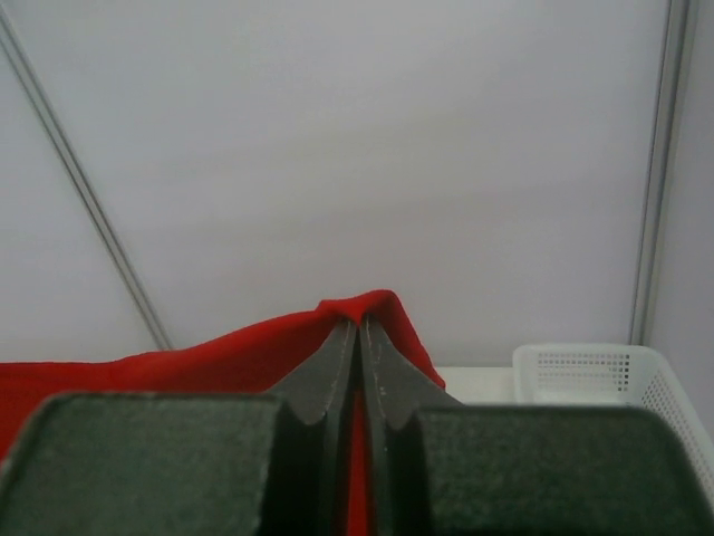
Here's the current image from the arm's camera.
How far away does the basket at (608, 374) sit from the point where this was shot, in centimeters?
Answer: 89.6 cm
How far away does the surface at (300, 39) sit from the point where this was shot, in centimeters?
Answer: 77.5 cm
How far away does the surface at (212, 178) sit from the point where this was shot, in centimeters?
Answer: 96.5 cm
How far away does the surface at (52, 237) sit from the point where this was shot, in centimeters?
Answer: 99.3 cm
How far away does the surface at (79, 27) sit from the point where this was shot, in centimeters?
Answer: 84.7 cm
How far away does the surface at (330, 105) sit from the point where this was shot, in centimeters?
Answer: 82.7 cm
